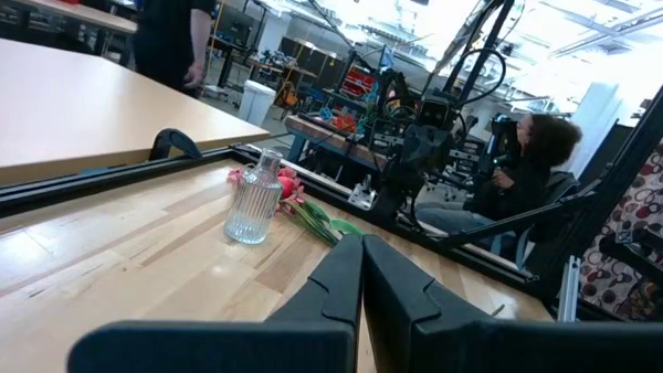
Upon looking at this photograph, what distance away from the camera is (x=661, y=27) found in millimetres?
3672

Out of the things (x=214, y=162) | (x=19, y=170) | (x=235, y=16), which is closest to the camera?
(x=19, y=170)

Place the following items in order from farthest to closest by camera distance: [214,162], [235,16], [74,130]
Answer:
[235,16]
[214,162]
[74,130]

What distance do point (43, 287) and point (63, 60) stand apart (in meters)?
0.985

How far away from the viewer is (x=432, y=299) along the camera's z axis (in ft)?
0.216

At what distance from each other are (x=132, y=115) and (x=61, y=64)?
14.35 inches

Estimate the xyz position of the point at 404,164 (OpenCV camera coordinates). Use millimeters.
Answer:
(146, -42, 711)

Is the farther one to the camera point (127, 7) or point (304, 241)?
point (127, 7)

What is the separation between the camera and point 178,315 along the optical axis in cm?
32.0

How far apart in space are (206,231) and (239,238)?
44 millimetres

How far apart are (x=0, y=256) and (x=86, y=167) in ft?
0.899

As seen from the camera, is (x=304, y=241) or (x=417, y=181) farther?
(x=417, y=181)

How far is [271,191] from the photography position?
482 millimetres

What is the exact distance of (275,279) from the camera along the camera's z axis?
43.1 centimetres

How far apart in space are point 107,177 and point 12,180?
4.23 inches

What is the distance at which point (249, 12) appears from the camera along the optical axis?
16.387 ft

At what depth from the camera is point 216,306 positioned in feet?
1.145

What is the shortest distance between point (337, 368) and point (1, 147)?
620 millimetres

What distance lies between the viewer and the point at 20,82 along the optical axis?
2.340 feet

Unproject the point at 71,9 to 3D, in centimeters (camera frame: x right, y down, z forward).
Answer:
(-167.1, -113.9, 228.7)

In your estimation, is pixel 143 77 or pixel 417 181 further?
pixel 143 77

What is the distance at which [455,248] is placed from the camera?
29.24 inches

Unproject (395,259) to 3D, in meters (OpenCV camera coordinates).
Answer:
(0.015, 0.017, 0.085)
